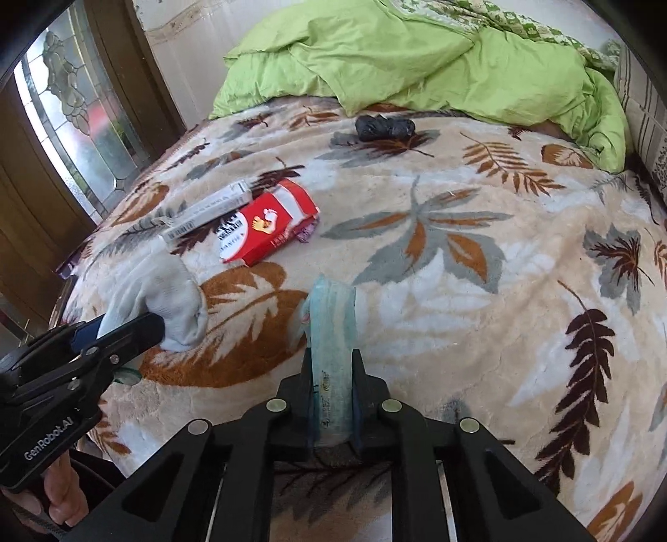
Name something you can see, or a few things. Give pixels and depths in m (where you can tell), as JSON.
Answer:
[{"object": "blue tissue pack", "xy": [332, 329], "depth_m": 0.109}, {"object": "green quilt", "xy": [417, 54]}, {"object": "red packet", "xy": [267, 225], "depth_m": 0.205}, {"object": "black bag", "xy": [384, 127], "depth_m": 0.300}]

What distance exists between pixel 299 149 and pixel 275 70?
313mm

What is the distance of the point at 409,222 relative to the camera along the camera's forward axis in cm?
21.7

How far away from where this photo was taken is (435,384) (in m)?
0.132

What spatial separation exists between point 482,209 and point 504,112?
33.7 cm

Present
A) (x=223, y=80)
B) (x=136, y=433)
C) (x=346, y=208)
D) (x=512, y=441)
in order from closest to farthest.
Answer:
(x=512, y=441)
(x=136, y=433)
(x=346, y=208)
(x=223, y=80)

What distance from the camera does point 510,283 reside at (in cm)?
15.9

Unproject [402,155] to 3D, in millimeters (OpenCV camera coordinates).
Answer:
(93, -170, 288)

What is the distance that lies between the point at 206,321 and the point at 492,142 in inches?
17.08

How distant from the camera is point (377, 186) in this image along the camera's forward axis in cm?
25.3

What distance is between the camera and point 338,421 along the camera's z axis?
90mm

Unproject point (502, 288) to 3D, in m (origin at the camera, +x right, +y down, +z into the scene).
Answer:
(0.129, 0.001, 0.159)

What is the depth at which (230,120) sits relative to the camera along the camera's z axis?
52.8cm

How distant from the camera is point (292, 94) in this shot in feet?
1.446

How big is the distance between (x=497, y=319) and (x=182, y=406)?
22.8 centimetres

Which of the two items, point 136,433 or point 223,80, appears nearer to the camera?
point 136,433

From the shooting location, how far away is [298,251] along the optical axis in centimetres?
21.8

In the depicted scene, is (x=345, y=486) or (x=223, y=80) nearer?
(x=345, y=486)
